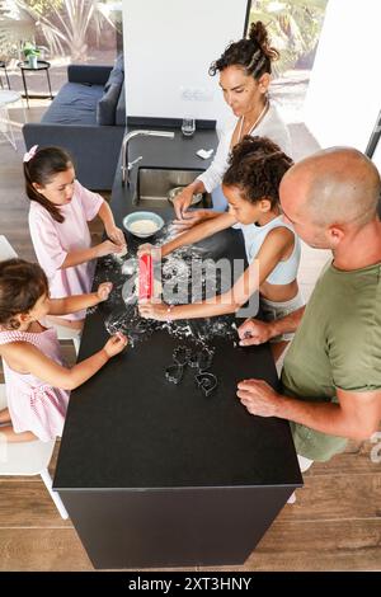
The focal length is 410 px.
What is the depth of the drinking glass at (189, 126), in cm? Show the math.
Edge pixels: (188, 118), (188, 137)
Real span ~ 14.5 cm
Span in pixels = 137 - 118 = 19 px
Depth = focal length * real span / span in pixels = 410 * 14.5 / 19 = 312.9 cm
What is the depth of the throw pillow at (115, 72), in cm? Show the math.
Edge pixels: (121, 53), (106, 92)
Real span ~ 40.6 cm
Span in pixels = sqrt((121 - 106)**2 + (92 - 53)**2) = 42 px
Depth = focal length * real span / span in pixels = 410 * 40.6 / 42 = 396.3 cm
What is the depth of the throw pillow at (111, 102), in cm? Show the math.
Edge pixels: (112, 84), (104, 126)
Real span ~ 33.6 cm
Span in pixels = sqrt((112 - 104)**2 + (126 - 84)**2) = 43 px
Depth = focal length * real span / span in pixels = 410 * 33.6 / 43 = 320.4 cm
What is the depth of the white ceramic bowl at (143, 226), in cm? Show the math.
Edge pixels: (122, 224), (164, 224)
Real span ~ 19.2 cm
Span in pixels = 164 - 122 = 42 px
Depth = focal length * real span / span in pixels = 410 * 19.2 / 42 = 187.4 cm
